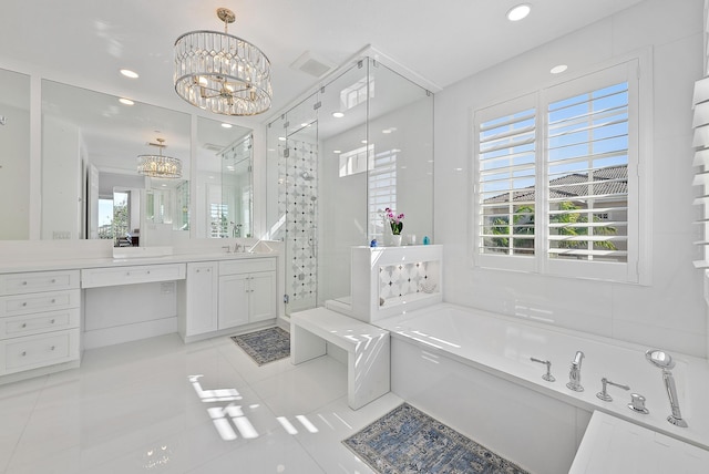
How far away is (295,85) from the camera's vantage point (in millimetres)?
2996

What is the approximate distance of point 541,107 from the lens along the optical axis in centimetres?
226

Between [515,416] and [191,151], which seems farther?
[191,151]

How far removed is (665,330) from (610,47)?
75.1 inches

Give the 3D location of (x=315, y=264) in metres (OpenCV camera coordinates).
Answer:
(-0.46, 0.31, 3.29)

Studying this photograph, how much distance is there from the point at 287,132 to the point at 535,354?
3401mm

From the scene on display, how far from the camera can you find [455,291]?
2.84 metres

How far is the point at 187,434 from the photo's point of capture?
171cm

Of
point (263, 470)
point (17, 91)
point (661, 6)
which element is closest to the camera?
point (263, 470)

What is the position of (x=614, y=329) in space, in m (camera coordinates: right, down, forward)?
(1.78, 0.63, 1.94)

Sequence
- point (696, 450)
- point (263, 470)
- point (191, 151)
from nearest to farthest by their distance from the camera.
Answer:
point (696, 450) < point (263, 470) < point (191, 151)

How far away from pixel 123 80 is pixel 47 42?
58 cm

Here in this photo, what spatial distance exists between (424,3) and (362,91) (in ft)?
2.71

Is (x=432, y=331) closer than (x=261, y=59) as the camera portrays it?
No

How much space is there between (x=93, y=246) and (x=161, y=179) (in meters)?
0.95

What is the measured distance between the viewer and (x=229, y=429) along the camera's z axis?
1758 mm

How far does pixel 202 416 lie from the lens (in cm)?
187

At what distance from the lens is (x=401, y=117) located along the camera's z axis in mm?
2842

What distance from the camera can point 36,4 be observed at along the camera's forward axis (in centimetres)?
188

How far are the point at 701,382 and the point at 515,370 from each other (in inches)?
34.4

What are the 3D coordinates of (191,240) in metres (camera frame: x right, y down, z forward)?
(-1.99, 0.05, 3.47)

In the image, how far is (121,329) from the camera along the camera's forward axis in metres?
3.06
